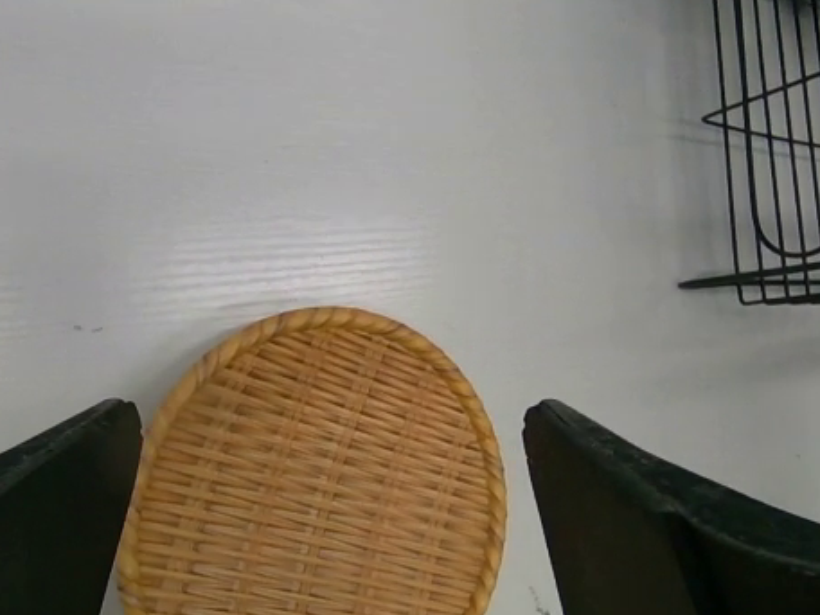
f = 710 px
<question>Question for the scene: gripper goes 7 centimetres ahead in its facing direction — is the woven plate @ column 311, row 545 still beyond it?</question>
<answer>no</answer>
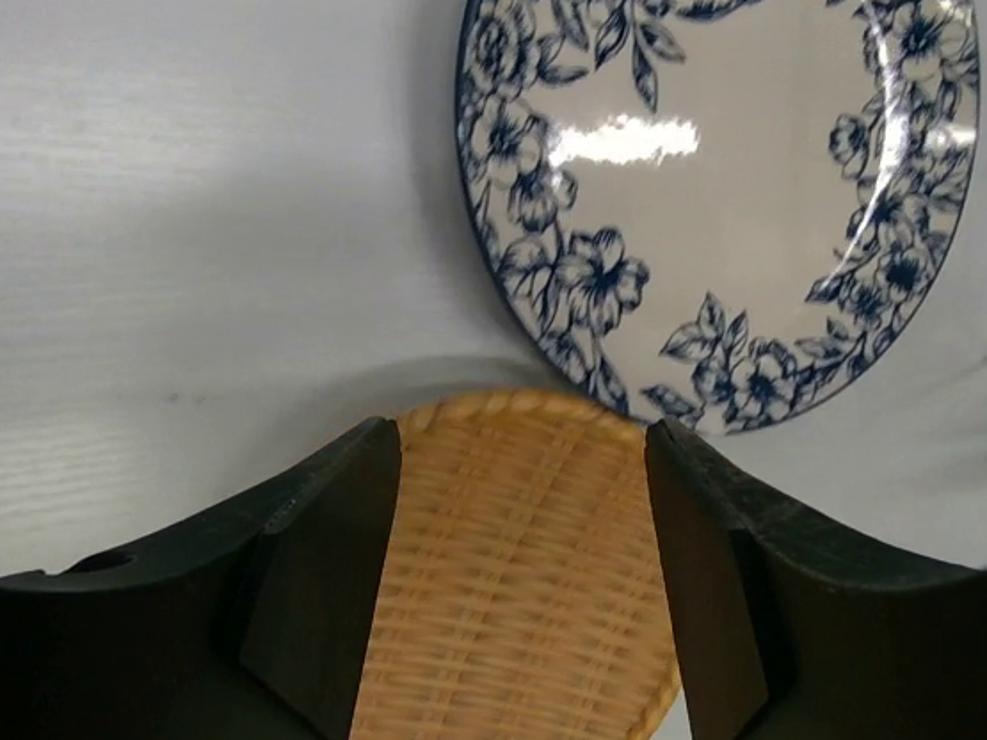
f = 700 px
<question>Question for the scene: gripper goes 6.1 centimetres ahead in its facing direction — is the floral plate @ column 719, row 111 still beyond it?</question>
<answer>yes</answer>
